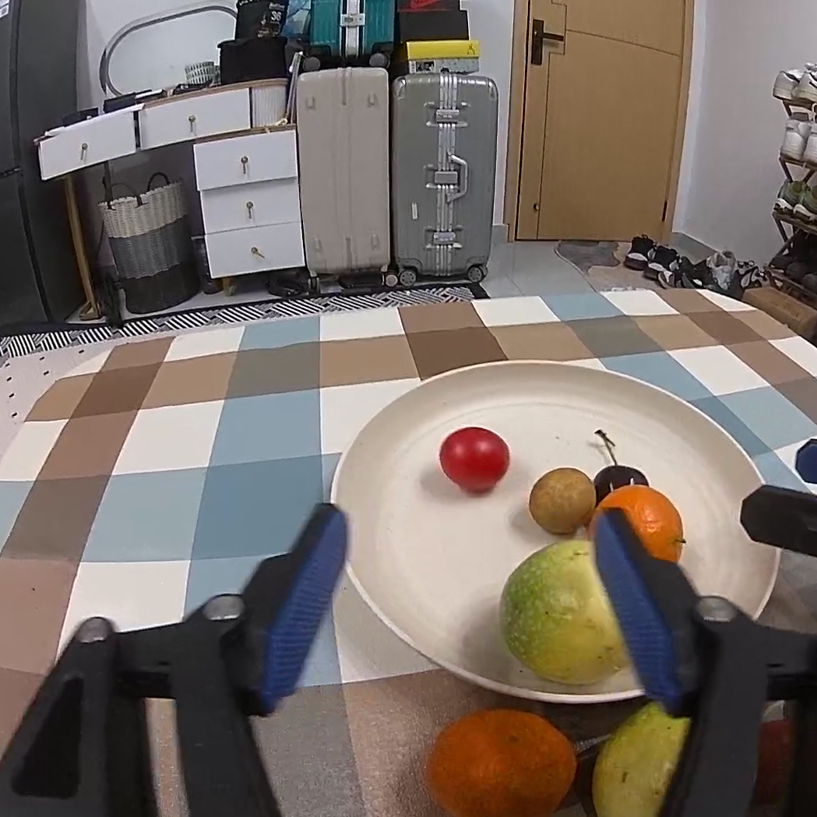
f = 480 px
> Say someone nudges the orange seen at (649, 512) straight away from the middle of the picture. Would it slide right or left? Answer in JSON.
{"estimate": "right"}
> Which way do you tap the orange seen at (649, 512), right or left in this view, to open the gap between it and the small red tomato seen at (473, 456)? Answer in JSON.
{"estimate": "right"}
